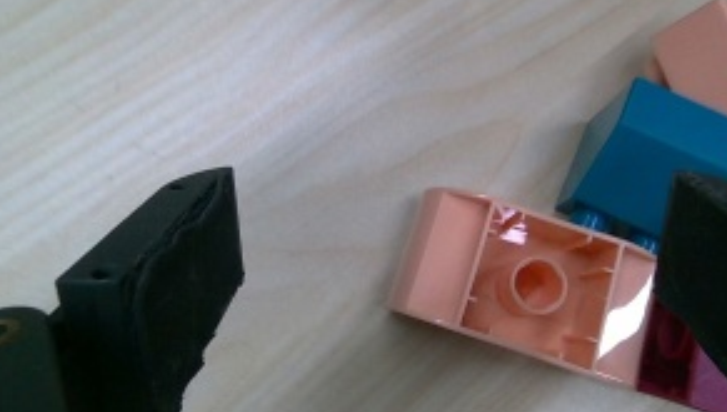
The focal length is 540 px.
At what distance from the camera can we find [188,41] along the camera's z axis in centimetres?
16.3

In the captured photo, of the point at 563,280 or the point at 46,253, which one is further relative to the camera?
the point at 46,253

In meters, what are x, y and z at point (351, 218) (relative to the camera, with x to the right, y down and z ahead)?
(-0.003, 0.003, 0.150)

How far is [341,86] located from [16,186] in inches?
3.71

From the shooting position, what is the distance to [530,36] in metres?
0.159

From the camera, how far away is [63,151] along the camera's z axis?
0.518ft

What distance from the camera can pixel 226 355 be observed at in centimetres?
14.5

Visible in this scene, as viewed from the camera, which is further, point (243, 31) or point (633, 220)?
point (243, 31)

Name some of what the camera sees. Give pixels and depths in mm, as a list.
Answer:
- upturned pink brick [523, 288]: 128 mm
- blue brick [653, 151]: 121 mm

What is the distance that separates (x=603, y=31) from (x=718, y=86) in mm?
44

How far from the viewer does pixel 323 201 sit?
0.152m

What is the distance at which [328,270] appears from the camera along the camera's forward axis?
14.8 centimetres

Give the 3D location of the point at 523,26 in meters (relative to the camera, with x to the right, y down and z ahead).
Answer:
(0.049, -0.055, 0.160)

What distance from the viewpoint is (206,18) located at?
0.165 meters

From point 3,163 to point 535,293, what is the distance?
14.8 centimetres

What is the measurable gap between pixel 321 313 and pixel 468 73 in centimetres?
8.0

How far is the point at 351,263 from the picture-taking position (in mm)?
148

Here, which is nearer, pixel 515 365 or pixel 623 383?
pixel 623 383
